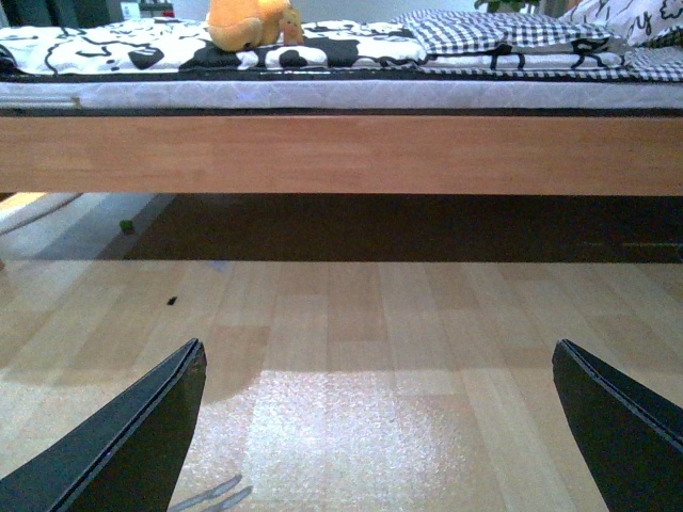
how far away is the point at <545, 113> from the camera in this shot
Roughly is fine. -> 89 centimeters
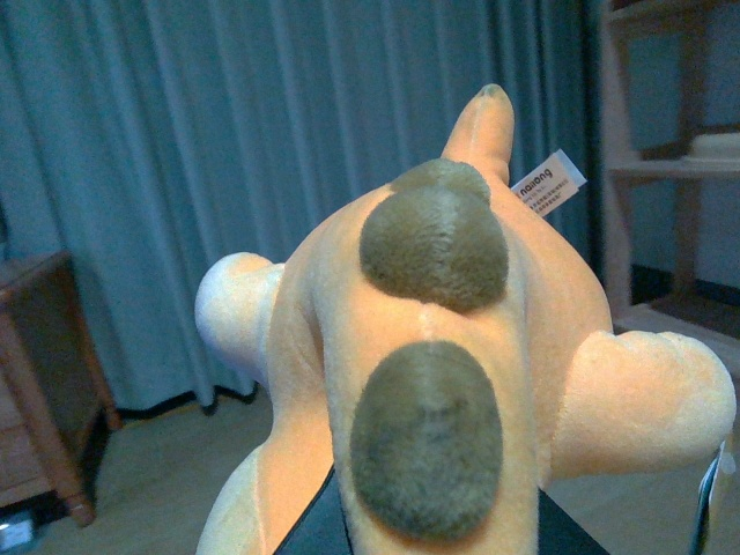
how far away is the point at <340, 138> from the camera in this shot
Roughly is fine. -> 123 centimeters
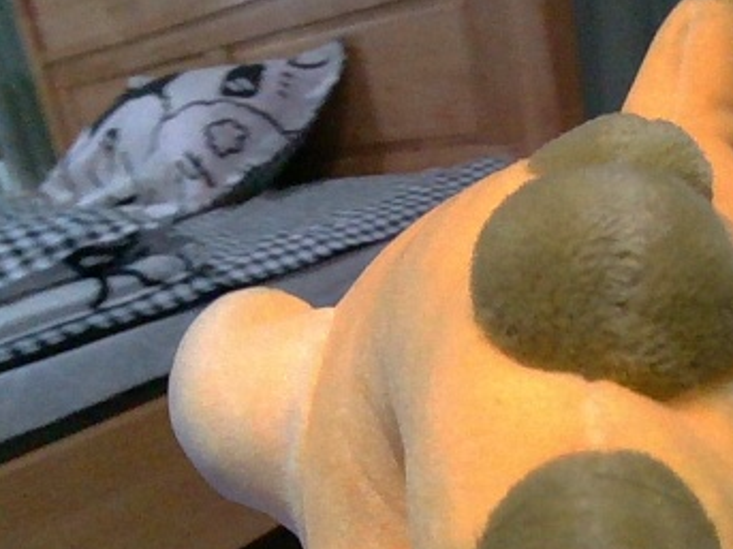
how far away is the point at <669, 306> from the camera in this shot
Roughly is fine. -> 6 centimeters
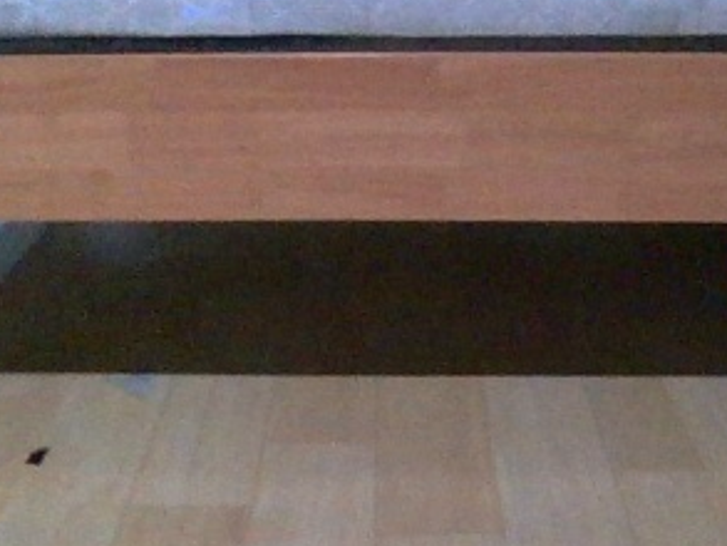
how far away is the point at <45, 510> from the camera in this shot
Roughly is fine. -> 101 centimeters
